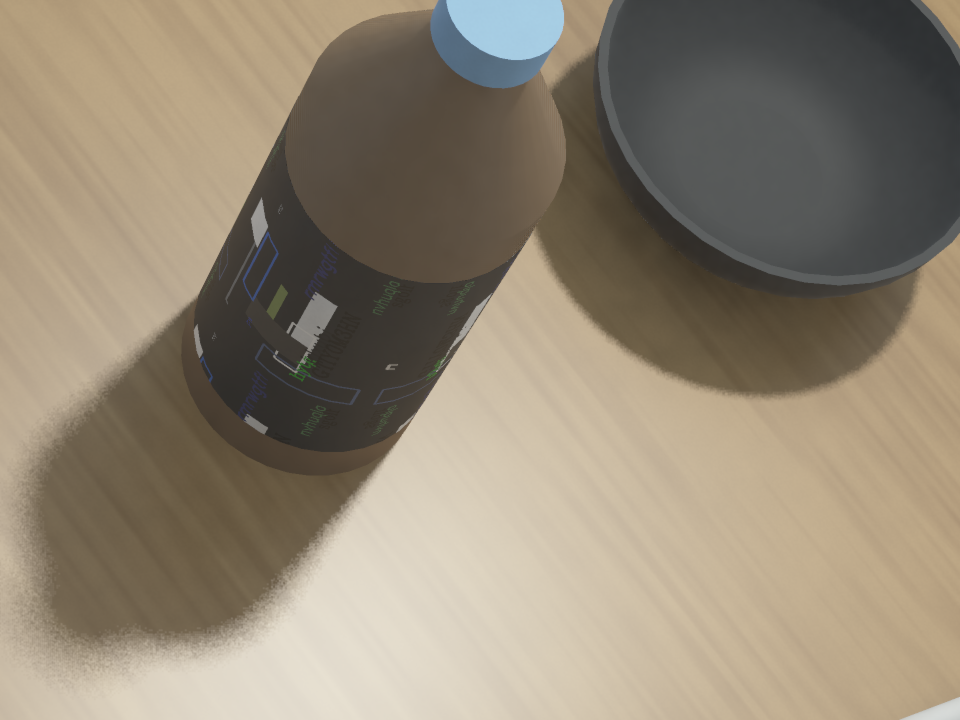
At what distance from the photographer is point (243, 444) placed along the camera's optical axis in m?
1.054

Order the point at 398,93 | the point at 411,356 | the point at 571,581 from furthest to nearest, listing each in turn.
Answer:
the point at 571,581
the point at 411,356
the point at 398,93

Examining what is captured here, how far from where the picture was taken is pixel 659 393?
43.68 inches

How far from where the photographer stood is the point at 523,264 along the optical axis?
111.6 centimetres

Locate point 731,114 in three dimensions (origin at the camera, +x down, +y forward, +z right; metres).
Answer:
(-0.075, 1.160, 0.077)

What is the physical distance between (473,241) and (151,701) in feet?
0.524

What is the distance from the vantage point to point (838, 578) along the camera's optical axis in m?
1.098

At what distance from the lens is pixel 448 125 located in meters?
0.935

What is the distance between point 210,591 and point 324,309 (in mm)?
95

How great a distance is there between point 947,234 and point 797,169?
2.48 inches

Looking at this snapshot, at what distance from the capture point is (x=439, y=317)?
0.988 meters

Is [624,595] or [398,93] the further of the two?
[624,595]

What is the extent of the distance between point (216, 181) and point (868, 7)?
0.212 meters

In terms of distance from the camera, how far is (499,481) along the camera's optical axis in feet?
3.539

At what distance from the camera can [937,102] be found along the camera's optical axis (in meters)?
1.155

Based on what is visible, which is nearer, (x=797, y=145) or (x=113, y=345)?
(x=113, y=345)

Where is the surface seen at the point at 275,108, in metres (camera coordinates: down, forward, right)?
(-0.074, 1.115, -0.060)
